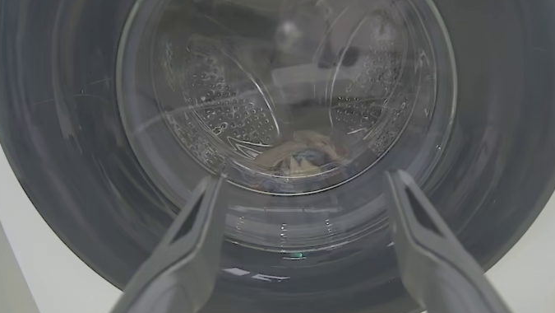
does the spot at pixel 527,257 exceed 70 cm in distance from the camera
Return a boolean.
false

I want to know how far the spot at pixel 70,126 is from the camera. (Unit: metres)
0.342 m

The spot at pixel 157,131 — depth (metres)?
0.386 m

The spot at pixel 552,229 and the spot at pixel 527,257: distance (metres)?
0.041 m

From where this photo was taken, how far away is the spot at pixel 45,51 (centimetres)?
31.0 cm

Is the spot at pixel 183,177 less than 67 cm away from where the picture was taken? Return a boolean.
true

